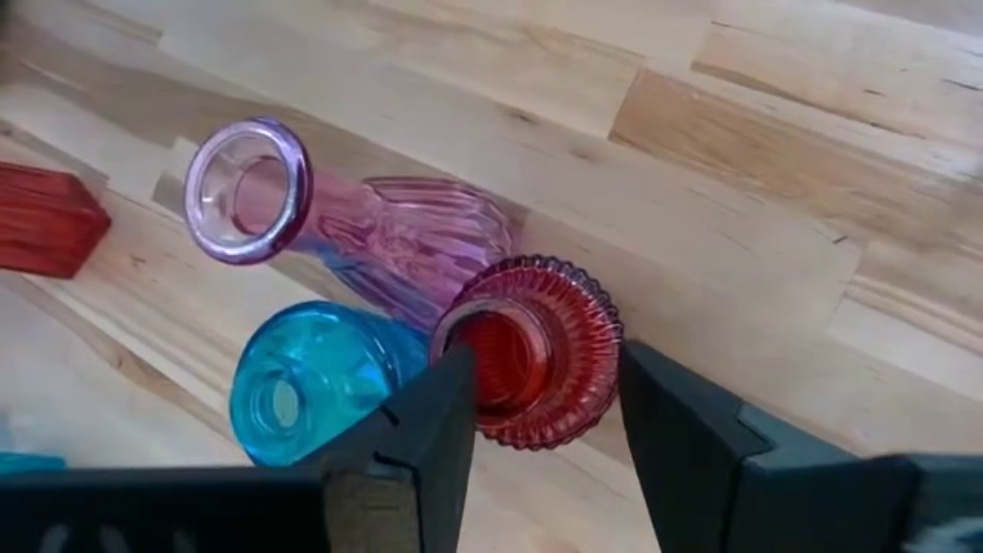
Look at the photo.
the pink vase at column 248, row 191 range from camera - 12 cm
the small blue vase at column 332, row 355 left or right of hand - Left
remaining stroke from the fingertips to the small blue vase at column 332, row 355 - 6 cm
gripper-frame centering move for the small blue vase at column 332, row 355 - 7 cm left, then 3 cm down
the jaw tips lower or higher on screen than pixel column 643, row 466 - Higher
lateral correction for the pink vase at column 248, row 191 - Left
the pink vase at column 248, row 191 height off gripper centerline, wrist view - 3 cm up
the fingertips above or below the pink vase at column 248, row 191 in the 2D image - Below
